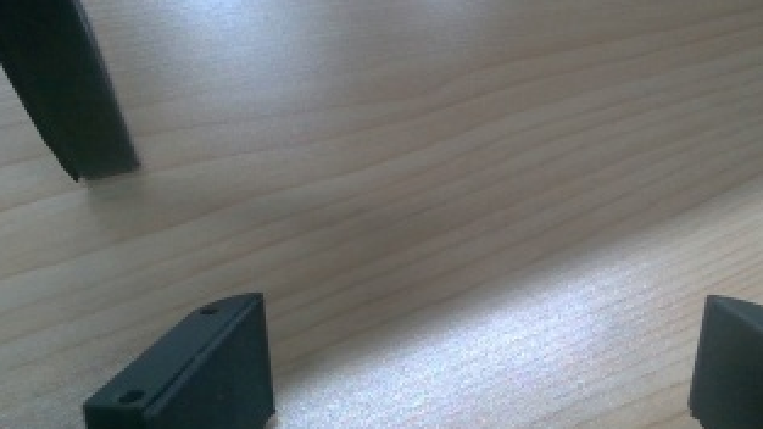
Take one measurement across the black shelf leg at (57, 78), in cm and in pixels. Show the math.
True size ≈ 1.7 cm
Opposite edges: (21, 98), (101, 56)
Size in the image = sqrt((101 - 21)^2 + (98 - 56)^2) = 90 px
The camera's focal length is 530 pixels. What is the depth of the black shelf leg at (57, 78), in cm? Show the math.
Distance from the camera = focal length * true size / size in the image = 530 * 1.7 / 90 = 10.0 cm
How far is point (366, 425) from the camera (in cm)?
10.5
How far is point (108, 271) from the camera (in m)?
0.11
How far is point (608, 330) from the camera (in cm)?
12.8
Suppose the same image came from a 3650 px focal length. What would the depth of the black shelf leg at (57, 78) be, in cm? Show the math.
Distance from the camera = focal length * true size / size in the image = 3650 * 1.7 / 90 = 68.9 cm
